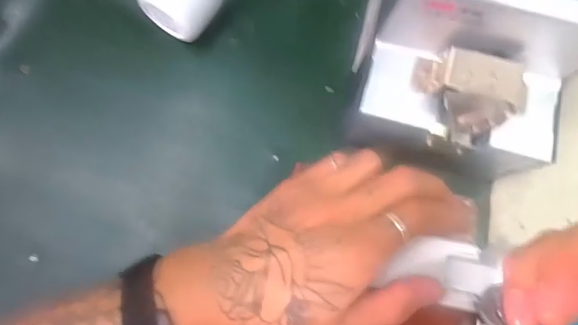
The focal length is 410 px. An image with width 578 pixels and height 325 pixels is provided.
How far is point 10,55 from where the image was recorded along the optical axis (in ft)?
1.089

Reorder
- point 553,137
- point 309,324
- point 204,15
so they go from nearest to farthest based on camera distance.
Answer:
point 309,324 → point 553,137 → point 204,15

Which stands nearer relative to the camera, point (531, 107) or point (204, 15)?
point (531, 107)

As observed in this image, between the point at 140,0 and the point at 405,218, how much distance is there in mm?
262

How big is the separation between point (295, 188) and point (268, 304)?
0.071m

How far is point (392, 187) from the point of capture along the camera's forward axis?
0.252m

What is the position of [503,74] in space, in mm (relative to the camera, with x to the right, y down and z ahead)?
(128, -54, 255)

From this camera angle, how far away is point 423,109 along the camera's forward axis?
0.902 ft

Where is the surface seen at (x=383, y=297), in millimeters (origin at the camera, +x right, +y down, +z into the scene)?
(53, 77, 252)

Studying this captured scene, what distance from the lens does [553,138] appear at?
27.3 centimetres

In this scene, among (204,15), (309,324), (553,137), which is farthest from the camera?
(204,15)

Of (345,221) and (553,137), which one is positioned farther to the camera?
(553,137)

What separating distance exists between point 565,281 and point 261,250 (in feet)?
0.469

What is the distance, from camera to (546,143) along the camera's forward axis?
27.4cm

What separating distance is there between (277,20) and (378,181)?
192 millimetres

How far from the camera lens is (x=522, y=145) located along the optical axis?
0.911ft

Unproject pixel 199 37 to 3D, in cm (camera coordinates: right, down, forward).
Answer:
(-7.9, -11.0, 34.9)

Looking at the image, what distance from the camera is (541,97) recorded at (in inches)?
11.02

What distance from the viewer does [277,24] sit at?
0.371 metres

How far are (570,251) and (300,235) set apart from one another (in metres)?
0.123

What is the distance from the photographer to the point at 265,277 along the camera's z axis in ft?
0.789

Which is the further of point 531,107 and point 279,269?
point 531,107

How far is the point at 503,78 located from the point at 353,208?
0.119 metres
